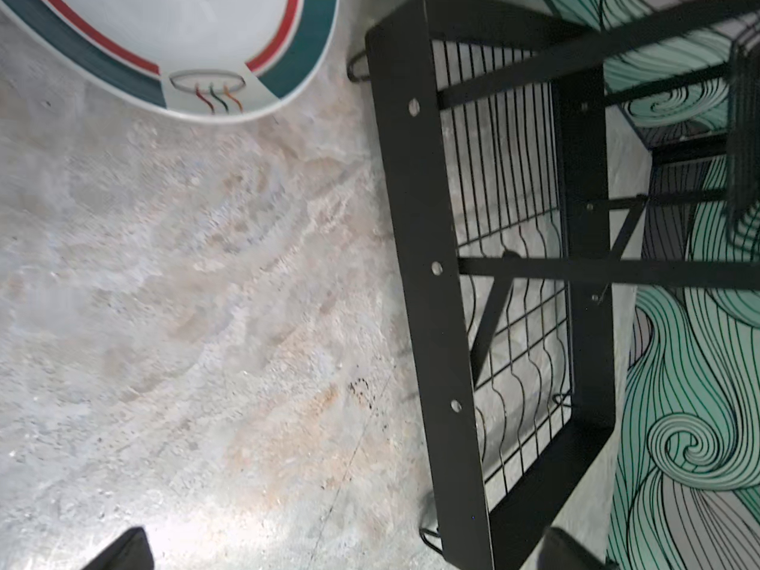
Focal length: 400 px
[INFO] side offset from the fingertips to the dish rack near 522,460: 19 centimeters to the right
[INFO] remaining stroke from the gripper tips to the dish rack near 522,460: 25 centimeters
